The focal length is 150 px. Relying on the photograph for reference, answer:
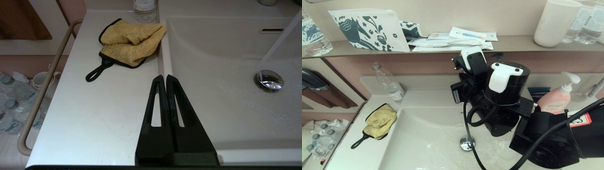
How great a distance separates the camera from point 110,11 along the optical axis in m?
0.493

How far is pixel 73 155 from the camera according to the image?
9.43 inches

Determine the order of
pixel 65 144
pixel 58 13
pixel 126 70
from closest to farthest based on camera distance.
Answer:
pixel 65 144
pixel 126 70
pixel 58 13

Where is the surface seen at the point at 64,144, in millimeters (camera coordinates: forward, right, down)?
(250, -145, 94)

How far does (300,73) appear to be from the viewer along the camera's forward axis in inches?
16.56

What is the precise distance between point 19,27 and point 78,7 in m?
0.229

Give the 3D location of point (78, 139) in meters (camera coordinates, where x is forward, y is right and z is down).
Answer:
(0.255, -0.123, 0.088)

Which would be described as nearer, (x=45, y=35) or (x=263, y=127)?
(x=263, y=127)

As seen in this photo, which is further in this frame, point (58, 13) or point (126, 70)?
point (58, 13)

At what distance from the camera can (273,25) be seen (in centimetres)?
40.9

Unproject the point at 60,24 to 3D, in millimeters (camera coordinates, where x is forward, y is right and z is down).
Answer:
(564, -339, -235)

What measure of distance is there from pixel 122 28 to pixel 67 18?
334 millimetres

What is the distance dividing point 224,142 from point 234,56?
27.7 cm

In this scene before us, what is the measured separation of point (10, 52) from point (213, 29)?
0.949 m

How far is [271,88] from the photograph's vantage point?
0.385 m

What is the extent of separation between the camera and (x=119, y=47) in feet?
1.109

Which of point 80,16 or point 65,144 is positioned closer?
point 65,144

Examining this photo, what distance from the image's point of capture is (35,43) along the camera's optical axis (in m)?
0.682

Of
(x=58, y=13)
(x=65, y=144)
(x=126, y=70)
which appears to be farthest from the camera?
(x=58, y=13)

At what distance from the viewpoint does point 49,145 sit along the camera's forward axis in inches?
9.76

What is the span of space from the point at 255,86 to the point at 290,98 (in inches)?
3.24

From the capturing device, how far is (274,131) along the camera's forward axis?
0.324m

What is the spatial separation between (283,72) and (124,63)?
0.442 metres
